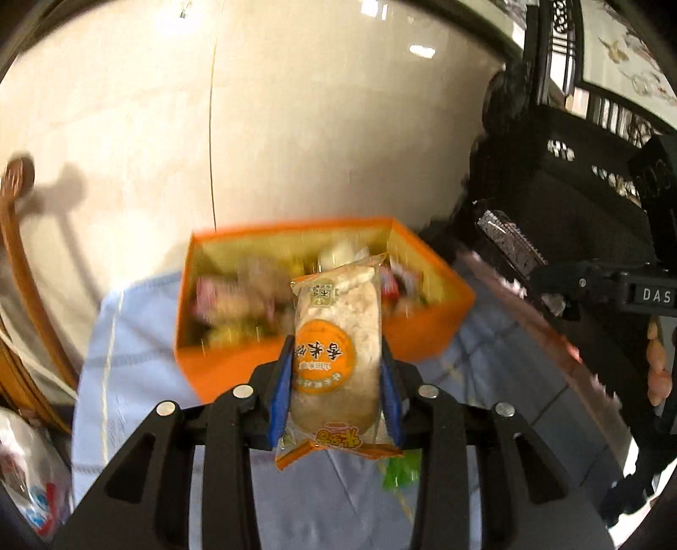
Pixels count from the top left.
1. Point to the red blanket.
I don't see a red blanket.
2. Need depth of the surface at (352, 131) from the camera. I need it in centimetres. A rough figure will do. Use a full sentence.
The camera depth at the surface at (352, 131) is 38 centimeters.
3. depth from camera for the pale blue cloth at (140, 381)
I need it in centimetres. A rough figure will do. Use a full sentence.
The camera sees the pale blue cloth at (140, 381) at a depth of 25 centimeters.
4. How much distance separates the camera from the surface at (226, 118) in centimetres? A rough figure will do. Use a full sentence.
From the viewpoint of this photo, the surface at (226, 118) is 30 centimeters away.
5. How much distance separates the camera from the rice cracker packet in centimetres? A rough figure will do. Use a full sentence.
The image puts the rice cracker packet at a depth of 11 centimeters.
